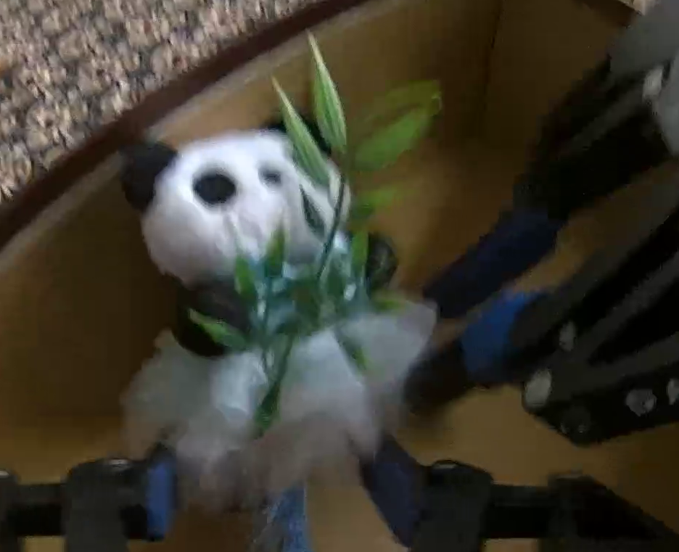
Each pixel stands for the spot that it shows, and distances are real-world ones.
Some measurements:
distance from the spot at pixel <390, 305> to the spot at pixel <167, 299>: 2.8 inches
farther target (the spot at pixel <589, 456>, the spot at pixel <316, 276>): the spot at pixel <589, 456>
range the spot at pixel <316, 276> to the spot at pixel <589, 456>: 5.4 inches
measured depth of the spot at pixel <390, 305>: 6.0 inches
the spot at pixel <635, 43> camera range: 5.5 inches
